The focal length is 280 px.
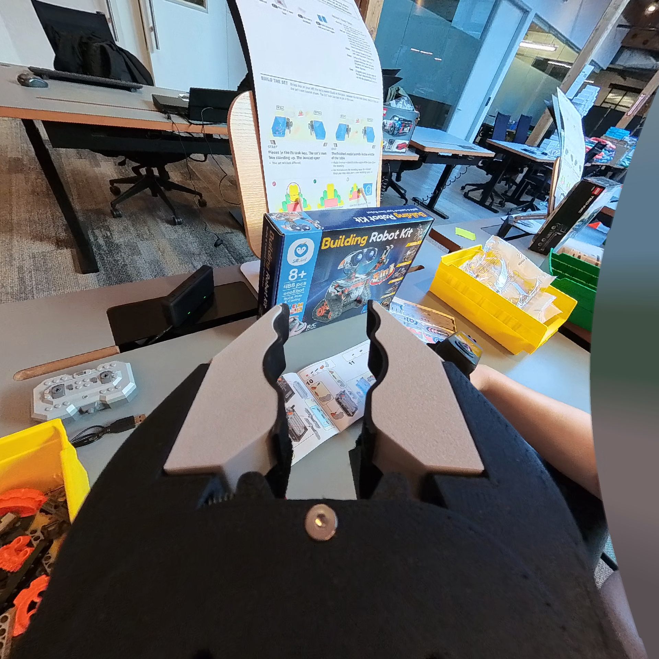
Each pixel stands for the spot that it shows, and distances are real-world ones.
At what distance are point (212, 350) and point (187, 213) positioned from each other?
7.046 feet

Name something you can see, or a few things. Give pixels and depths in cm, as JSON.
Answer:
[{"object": "blue kit box", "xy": [342, 264], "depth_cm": 46.2}]

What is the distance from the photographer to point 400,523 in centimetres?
5.0

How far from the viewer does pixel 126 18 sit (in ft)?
9.10

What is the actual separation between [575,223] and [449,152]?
1.84m

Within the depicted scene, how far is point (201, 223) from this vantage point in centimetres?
210.8

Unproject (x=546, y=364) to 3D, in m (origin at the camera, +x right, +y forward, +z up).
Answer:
(0.508, 0.647, -0.082)

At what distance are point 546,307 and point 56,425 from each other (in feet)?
2.95

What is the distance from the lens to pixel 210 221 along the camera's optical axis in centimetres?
217.0

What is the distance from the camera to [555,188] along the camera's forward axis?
1.10m

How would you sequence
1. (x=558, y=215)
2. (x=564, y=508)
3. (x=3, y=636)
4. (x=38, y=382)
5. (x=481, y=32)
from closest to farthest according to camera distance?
(x=564, y=508) < (x=3, y=636) < (x=38, y=382) < (x=558, y=215) < (x=481, y=32)

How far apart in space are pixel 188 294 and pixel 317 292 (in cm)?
22.9

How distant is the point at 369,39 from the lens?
19.56 inches

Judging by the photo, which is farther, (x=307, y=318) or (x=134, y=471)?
(x=307, y=318)

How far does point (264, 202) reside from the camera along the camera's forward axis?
0.44 m

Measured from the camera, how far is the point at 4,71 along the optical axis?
121.5 centimetres

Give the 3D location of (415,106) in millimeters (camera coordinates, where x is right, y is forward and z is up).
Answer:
(1527, 4911, 3966)

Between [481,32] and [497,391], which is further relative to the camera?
[481,32]
